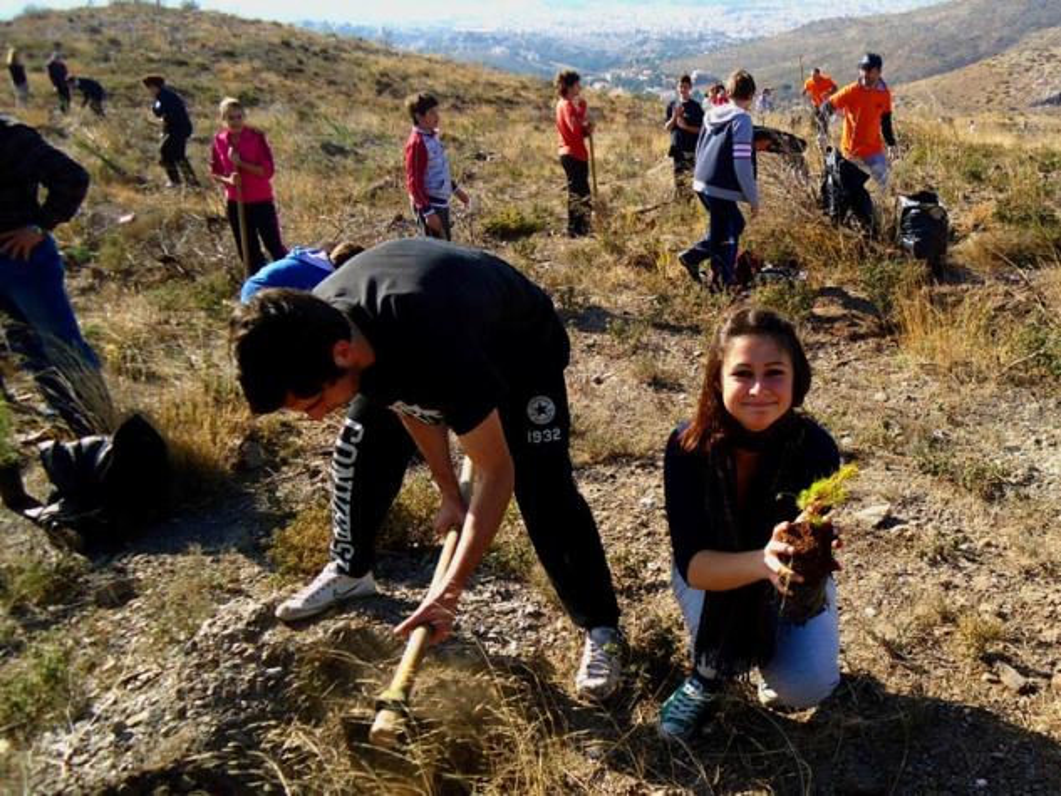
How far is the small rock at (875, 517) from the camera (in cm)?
335.5
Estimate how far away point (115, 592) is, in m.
3.018
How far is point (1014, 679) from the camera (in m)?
2.485
